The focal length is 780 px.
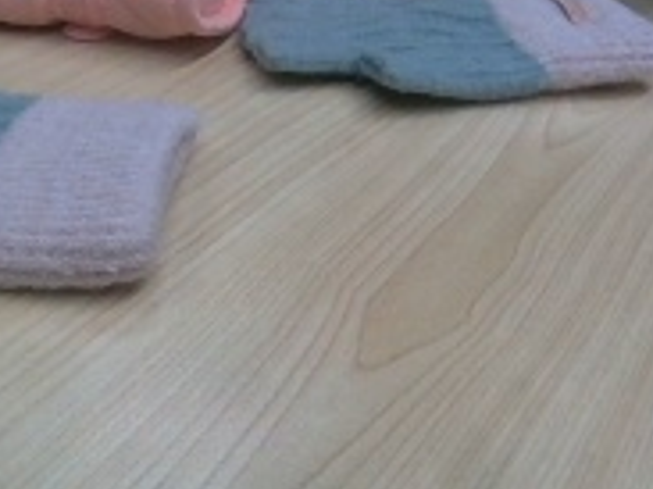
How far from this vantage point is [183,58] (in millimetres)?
302

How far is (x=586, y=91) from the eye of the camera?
0.312 meters

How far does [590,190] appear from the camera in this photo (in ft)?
0.829

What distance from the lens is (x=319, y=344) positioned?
0.184 m

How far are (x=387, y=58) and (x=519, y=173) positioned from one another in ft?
0.216

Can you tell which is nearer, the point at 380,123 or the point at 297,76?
the point at 380,123

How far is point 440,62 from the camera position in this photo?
0.290 metres

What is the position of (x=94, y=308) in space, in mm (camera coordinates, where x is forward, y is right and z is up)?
(184, -57, -16)

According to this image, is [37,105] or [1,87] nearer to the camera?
[37,105]

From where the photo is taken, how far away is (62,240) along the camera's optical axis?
184 millimetres

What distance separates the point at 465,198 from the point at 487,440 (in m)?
0.093

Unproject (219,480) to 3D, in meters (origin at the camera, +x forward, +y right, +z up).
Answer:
(0.150, -0.021, -0.046)

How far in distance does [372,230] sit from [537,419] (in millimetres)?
72

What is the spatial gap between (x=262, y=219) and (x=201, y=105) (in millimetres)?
71

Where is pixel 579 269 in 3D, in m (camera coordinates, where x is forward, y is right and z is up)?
(0.219, 0.067, -0.007)

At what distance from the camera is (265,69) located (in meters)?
0.300

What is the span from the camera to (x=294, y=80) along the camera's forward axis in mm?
295

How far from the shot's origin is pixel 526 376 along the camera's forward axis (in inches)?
7.24

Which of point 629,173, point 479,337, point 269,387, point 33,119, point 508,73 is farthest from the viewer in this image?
point 508,73

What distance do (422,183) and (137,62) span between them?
126mm

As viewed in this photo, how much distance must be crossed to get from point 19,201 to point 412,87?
0.479ft

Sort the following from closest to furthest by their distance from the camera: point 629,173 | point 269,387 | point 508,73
point 269,387 < point 629,173 < point 508,73

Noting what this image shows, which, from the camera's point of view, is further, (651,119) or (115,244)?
(651,119)
